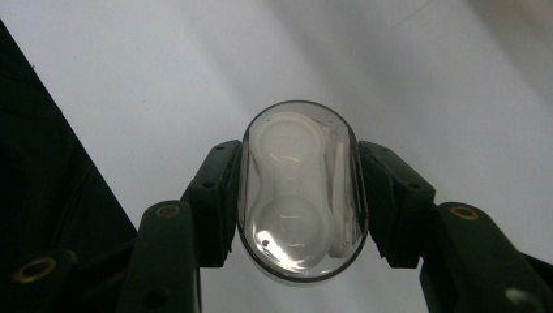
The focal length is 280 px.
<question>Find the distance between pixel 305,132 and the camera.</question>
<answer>3.3 in.</answer>
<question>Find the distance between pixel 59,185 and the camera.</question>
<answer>10.6 in.</answer>
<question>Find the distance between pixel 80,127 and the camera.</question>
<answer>7.4 in.</answer>
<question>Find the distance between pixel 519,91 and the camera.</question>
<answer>6.8 in.</answer>
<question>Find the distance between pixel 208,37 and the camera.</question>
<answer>7.3 in.</answer>
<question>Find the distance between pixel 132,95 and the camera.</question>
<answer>7.4 in.</answer>
